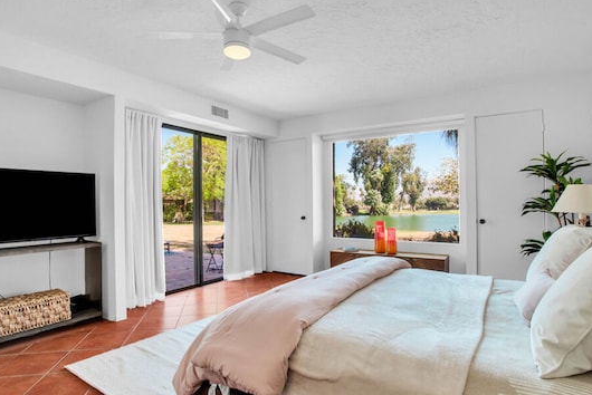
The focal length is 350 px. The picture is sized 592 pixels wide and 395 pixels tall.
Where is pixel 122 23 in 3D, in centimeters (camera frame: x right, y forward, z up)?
(-131, 267, 131)

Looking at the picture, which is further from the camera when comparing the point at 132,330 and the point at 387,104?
the point at 387,104

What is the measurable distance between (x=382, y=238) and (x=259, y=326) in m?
3.64

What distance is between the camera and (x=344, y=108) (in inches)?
203

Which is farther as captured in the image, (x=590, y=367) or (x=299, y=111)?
(x=299, y=111)

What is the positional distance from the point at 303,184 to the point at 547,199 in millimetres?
3193

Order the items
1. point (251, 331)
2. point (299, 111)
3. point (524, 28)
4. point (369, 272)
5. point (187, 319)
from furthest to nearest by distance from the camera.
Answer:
point (299, 111) → point (187, 319) → point (524, 28) → point (369, 272) → point (251, 331)

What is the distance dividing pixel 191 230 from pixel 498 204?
3.96 metres

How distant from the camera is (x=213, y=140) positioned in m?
5.22

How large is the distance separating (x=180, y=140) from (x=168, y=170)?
1.49ft

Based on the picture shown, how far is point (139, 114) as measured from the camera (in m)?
4.07

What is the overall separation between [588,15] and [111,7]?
343 cm

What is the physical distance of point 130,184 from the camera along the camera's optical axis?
3.89 meters

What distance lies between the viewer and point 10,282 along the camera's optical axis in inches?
127

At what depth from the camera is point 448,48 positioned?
317 cm

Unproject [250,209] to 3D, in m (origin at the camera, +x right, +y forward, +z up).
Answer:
(-0.73, 5.59, -0.20)

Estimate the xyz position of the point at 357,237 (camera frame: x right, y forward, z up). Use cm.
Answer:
(97, 542, -63)

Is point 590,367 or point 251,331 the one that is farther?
point 251,331

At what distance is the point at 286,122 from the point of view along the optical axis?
5.79 meters

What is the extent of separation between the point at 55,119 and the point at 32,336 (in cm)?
213

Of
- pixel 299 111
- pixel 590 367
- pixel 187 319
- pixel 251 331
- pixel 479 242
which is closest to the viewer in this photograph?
pixel 590 367

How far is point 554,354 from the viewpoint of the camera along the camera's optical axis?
3.57 feet

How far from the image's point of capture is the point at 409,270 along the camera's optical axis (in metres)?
2.73
